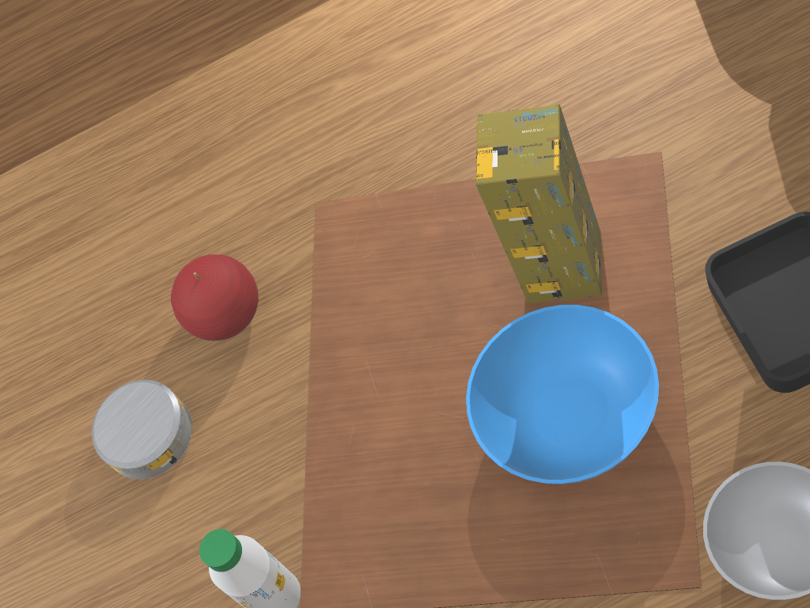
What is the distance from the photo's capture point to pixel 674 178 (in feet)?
4.31

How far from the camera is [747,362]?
1.22 meters

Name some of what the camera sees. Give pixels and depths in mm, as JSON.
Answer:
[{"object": "can", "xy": [141, 429], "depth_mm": 1305}, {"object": "box", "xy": [539, 203], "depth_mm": 1146}]

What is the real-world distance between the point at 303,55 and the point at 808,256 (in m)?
0.55

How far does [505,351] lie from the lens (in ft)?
4.08

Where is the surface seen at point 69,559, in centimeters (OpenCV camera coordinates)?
(-29.5, 22.4, 130.6)

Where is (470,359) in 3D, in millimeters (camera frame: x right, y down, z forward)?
(57, 48, 1286)

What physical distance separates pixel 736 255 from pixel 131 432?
1.791 feet

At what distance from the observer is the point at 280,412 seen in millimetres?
1316

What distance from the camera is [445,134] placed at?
1405mm

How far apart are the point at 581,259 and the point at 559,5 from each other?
333 mm

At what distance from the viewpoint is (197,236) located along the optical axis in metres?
1.43

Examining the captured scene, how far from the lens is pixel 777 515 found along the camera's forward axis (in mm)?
1147

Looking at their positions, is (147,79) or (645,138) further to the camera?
(147,79)

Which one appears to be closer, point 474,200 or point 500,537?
point 500,537

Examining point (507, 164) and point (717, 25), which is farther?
point (717, 25)

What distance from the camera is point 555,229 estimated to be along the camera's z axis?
1.18 metres

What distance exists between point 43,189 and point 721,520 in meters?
0.77
